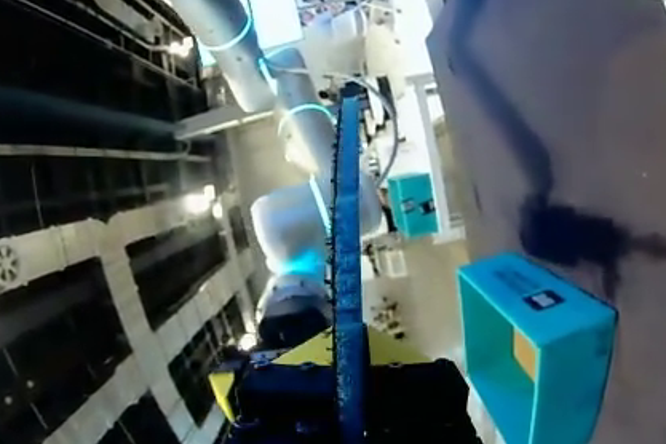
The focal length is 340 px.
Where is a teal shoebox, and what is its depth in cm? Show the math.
Pixel: (411, 192)
Endpoints: (407, 174), (417, 236)
Size in pixels = sqrt((417 - 407)^2 + (236 - 174)^2) = 63 px
Actual size: about 29.6 cm
Distance = focal length * actual size / size in pixels = 340 * 29.6 / 63 = 159.7 cm
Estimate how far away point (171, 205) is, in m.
5.890
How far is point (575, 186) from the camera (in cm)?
42.8
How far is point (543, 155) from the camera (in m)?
0.505
